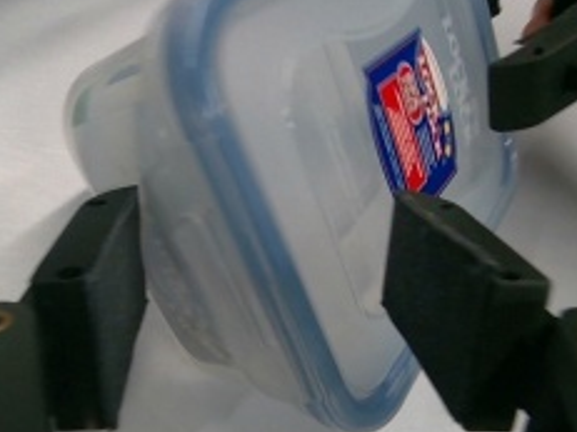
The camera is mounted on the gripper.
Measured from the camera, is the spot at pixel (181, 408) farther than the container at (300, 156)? yep
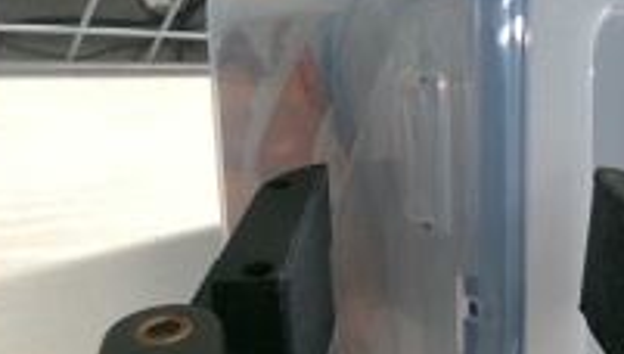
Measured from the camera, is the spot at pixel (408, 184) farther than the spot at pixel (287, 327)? yep
